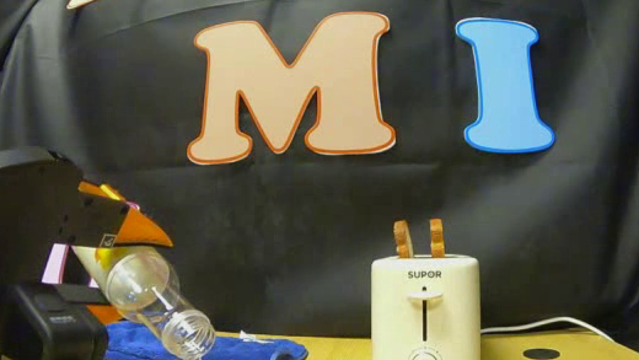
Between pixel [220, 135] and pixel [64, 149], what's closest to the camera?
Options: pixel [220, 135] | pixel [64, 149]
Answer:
pixel [220, 135]
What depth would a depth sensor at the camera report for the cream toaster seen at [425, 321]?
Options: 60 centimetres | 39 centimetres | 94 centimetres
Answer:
39 centimetres
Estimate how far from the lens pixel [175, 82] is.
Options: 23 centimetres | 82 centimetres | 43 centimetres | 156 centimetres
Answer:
82 centimetres
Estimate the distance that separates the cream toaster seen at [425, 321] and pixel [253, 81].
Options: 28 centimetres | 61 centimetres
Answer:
61 centimetres
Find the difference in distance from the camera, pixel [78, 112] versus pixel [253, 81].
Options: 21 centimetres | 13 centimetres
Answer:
13 centimetres
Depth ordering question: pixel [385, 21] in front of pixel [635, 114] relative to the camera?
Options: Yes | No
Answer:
No
